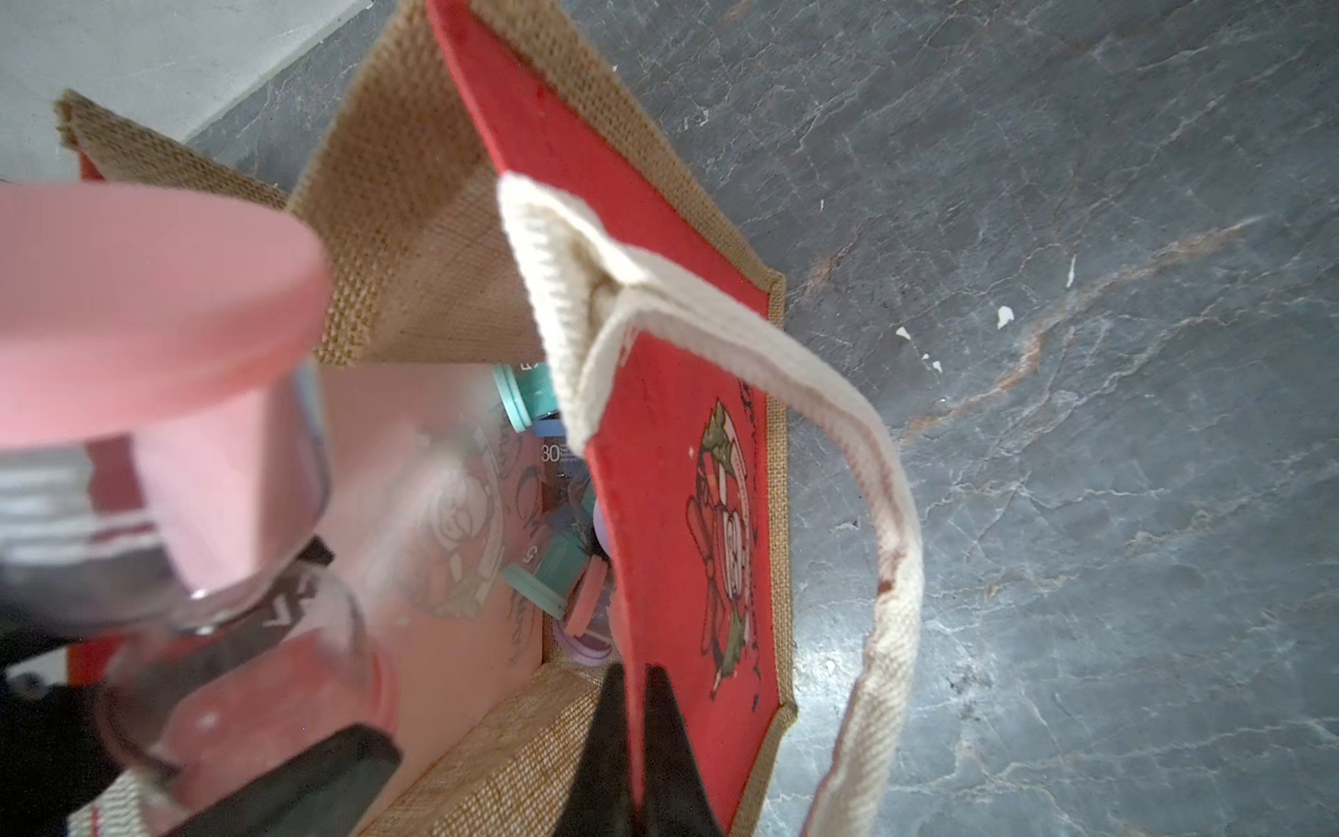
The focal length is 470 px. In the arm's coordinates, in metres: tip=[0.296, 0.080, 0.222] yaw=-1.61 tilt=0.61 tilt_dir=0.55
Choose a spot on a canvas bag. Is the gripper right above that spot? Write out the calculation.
Canvas bag: pixel (397, 196)
Where the gripper would land: (732, 576)
Error right in the image ≈ -0.048 m
Error up in the image ≈ 0.092 m
Image right, in the arm's axes = (cos(yaw), sin(yaw)) = (cos(-1.61), sin(-1.61)) = (-0.039, -0.999)
Image up, in the arm's axes = (-sin(yaw), cos(yaw)) = (0.999, -0.039)
Move = error right · image right + error up · image up = -0.048 · (-0.039, -0.999) + 0.092 · (0.999, -0.039) = (0.094, 0.044) m
Target = tip + move = (0.296, 0.080) + (0.094, 0.044) = (0.390, 0.124) m
Distance to move = √(0.094² + 0.044²) = 0.104 m
Lined up (within 0.02 m)? 0.104 ≥ 0.02, so no
